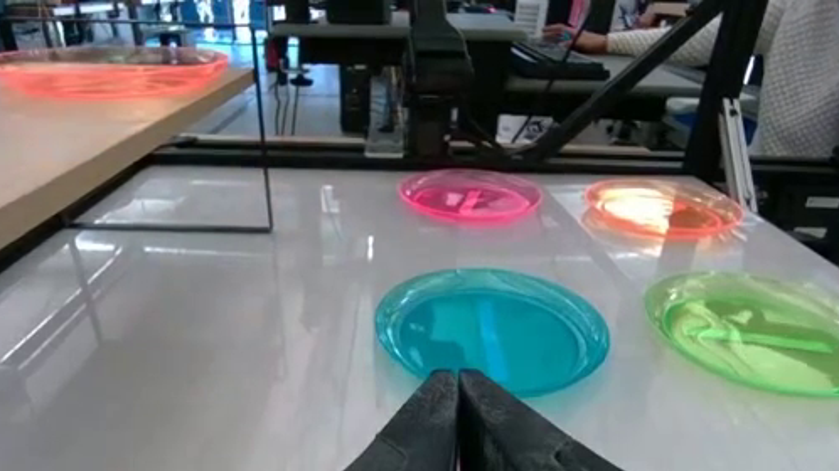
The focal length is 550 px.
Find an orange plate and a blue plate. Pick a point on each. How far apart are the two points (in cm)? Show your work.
Orange plate: pixel (78, 73), depth ~ 35.0 cm
Blue plate: pixel (491, 320), depth ~ 40.6 cm
Gap in the image plane ~ 32.0 cm
Depth gap = 40.6 - 35.0 = 5.6 cm
Distance = sqrt(gap in the image plane**2 + depth gap**2) = sqrt(32.0**2 + 5.6**2) = 32.5 cm
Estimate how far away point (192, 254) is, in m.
0.495
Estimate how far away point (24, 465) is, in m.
0.279
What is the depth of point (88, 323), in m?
0.393
